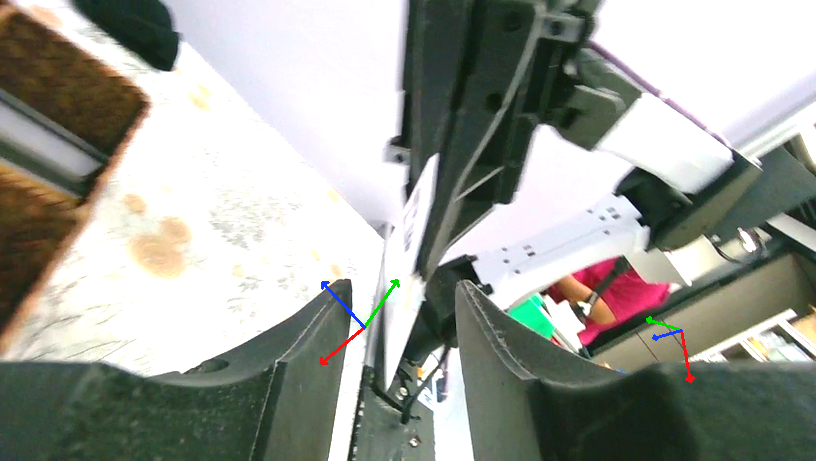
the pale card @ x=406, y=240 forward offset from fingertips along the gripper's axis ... 27 millimeters
